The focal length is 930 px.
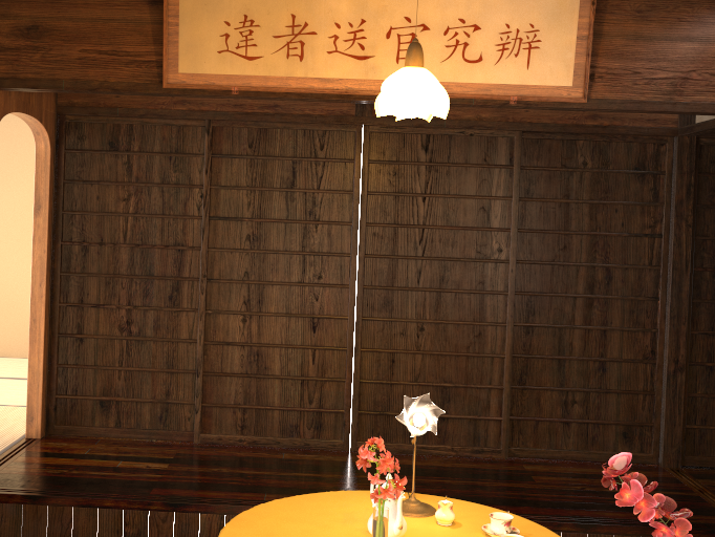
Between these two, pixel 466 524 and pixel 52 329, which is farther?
pixel 52 329

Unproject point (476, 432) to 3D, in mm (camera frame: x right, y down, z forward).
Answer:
(724, 1002, 5792)

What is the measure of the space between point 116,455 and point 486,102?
2892mm

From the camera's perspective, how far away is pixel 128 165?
5.69m

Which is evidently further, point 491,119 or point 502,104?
point 491,119

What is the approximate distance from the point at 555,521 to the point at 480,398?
1251 mm

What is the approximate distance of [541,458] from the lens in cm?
583

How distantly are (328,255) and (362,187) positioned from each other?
0.46 metres

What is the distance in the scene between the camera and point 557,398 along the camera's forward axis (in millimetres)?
5837

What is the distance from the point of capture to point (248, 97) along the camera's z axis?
14.7 feet

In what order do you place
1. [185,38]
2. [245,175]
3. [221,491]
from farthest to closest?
1. [245,175]
2. [221,491]
3. [185,38]

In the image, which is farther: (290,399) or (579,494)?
(290,399)

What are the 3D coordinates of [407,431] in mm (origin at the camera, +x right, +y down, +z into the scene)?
(302, 998, 5778)

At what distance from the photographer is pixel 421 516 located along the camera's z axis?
375cm

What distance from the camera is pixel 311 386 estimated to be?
575cm

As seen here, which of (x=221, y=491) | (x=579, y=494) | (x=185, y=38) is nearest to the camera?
(x=185, y=38)

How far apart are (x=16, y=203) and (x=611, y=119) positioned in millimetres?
5501

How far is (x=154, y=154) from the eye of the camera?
5.67m

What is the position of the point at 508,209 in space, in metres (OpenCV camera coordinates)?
(0.92, -0.36, 5.72)

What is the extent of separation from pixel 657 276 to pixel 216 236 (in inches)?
107

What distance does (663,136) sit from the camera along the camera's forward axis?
226 inches

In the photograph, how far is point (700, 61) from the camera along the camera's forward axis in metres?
4.52

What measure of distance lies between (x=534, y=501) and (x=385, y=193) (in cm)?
197
